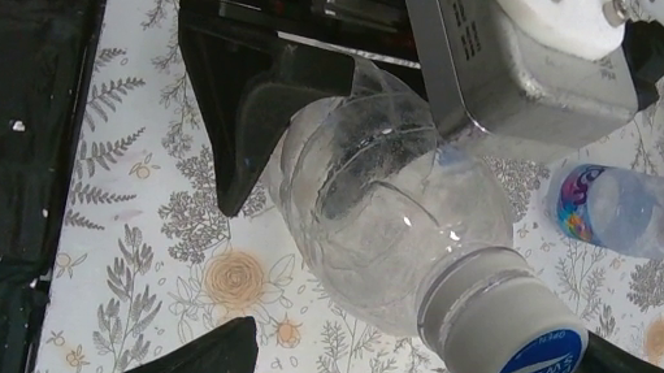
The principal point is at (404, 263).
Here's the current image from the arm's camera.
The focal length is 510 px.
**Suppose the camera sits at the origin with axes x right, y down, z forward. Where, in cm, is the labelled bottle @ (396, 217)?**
(-0.2, -1.1, 12.5)

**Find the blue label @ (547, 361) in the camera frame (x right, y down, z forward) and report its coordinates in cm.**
(3.0, 2.1, 10.7)

